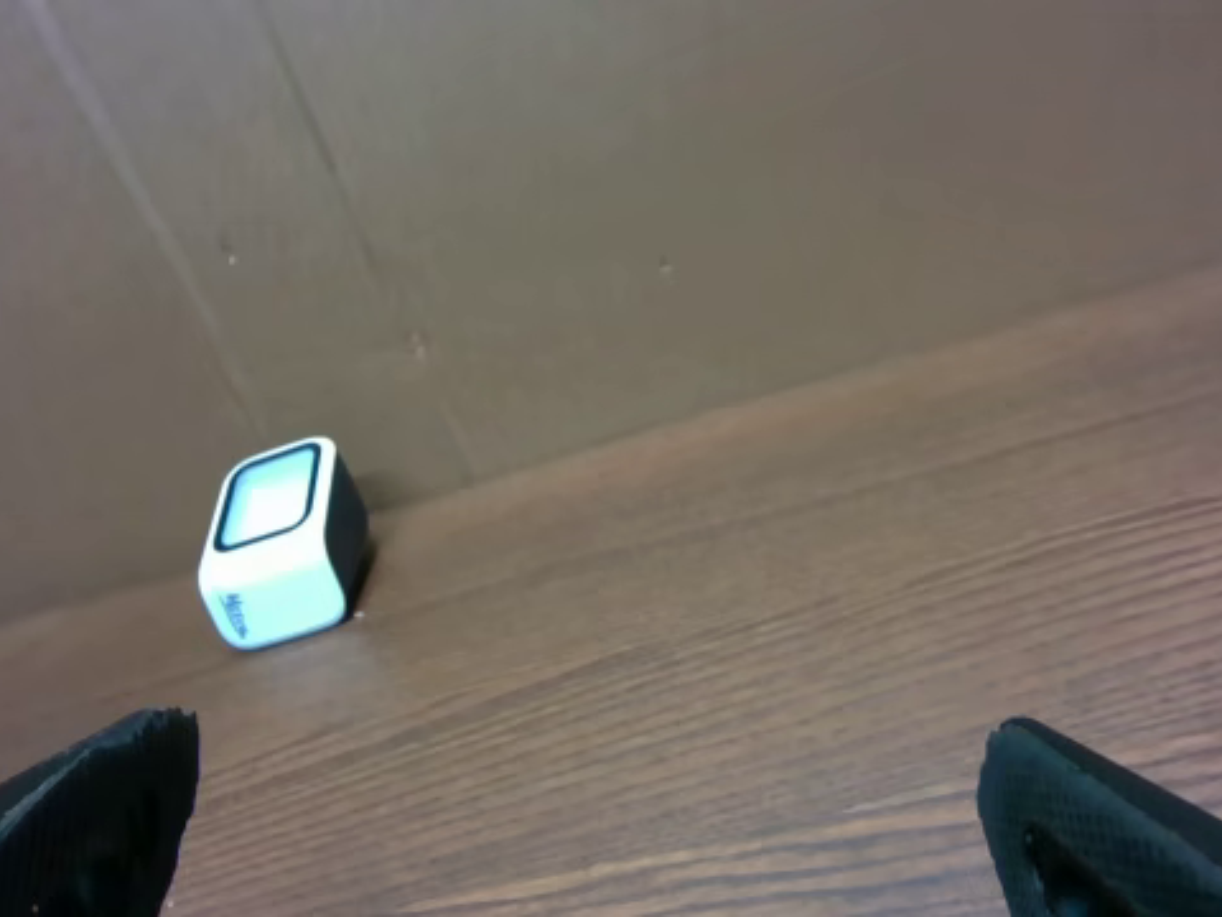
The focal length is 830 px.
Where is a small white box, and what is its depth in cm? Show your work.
Location: (288, 548)
Edge pixels: (199, 572), (365, 516)
Span in pixels = sqrt((365 - 199)**2 + (572 - 516)**2) = 175 px
True span ~ 11.2 cm
Distance = focal length * true span / span in pixels = 830 * 11.2 / 175 = 53.1 cm
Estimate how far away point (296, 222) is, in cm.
57.6
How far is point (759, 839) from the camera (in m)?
0.291
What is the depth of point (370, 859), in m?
0.343
